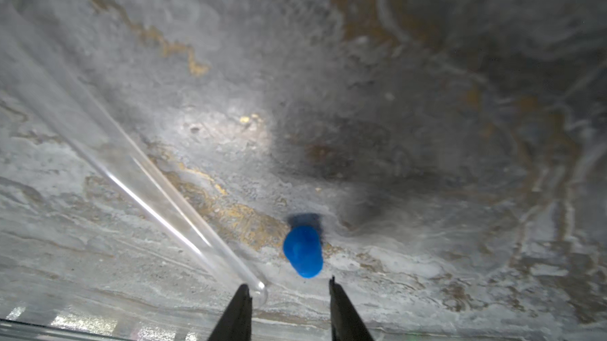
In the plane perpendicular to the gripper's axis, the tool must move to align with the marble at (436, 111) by 42 mm to the right and 72 mm up.
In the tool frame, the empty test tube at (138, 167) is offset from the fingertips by 66 mm to the left, 46 mm up and 22 mm forward.
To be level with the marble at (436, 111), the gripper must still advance 7 mm.
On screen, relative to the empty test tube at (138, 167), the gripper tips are lower.
